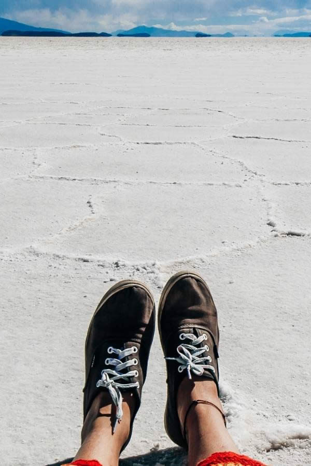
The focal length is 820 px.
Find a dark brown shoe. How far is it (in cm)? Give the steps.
Position in the image: (186, 339)
Endpoints: (180, 445), (191, 273)
Span in the image = √((191 - 180)² + (445 - 273)²) = 172 px
Real span ≈ 25.8 cm
Distance = focal length × real span / span in the image = 820 × 25.8 / 172 = 123.0 cm
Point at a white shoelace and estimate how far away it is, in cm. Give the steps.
Position in the image: (118, 376)
Endpoints: (112, 431), (122, 349)
Span in the image = √((122 - 112)² + (431 - 349)²) = 83 px
Real span ≈ 11.3 cm
Distance = focal length × real span / span in the image = 820 × 11.3 / 83 = 111.6 cm
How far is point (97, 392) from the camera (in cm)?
110.3
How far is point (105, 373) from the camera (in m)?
1.129
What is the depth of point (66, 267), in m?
1.477
